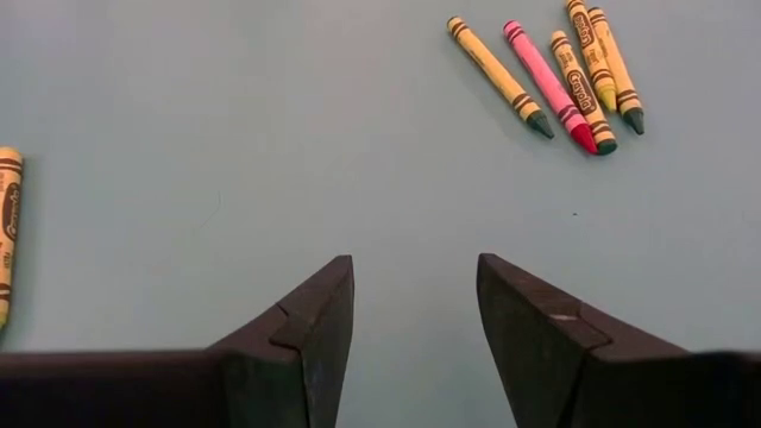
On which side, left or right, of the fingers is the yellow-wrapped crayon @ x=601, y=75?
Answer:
Hmm, right.
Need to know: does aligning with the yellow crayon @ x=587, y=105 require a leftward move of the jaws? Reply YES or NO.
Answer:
NO.
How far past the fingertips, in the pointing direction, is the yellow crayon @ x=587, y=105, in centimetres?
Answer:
9.0 cm from the fingertips.
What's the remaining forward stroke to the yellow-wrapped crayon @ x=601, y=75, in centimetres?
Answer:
Approx. 10.6 cm.
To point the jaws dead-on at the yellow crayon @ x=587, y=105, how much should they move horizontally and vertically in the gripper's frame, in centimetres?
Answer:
To line the gripper up with the yellow crayon @ x=587, y=105 in its own frame, it should move 8.7 cm to the right and 3.9 cm up.
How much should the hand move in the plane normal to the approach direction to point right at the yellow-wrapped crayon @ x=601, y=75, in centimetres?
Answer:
The gripper should go 10.0 cm to the right and 5.2 cm up.
